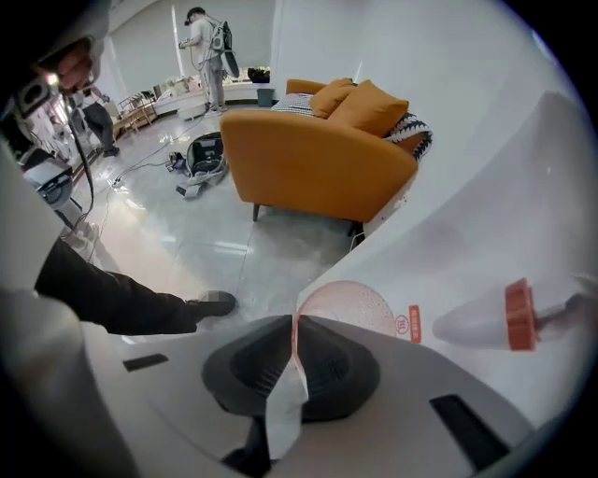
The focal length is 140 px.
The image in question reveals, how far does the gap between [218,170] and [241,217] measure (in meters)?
0.44

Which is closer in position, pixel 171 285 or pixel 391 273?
pixel 391 273

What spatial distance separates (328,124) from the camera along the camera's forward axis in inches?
13.39

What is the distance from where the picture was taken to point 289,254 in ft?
2.48

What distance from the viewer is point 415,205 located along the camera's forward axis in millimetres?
89

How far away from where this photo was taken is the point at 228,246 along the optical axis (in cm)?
73.0

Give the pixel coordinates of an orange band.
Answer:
(517,316)

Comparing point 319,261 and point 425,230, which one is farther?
point 319,261

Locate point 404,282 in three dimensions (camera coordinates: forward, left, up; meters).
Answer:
(0.111, -0.100, -0.034)

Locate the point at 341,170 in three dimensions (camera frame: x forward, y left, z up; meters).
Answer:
(0.455, -0.161, 0.266)

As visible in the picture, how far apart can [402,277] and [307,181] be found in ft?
1.64

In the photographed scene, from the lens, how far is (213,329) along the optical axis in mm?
549

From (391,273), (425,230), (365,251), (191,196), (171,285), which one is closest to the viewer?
(425,230)

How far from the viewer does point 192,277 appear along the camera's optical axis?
0.63 metres

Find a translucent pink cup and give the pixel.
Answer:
[346,303]

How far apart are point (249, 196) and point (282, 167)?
235mm

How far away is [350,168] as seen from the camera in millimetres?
442

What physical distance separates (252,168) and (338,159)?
1.023ft

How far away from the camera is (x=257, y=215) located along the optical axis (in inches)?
31.14
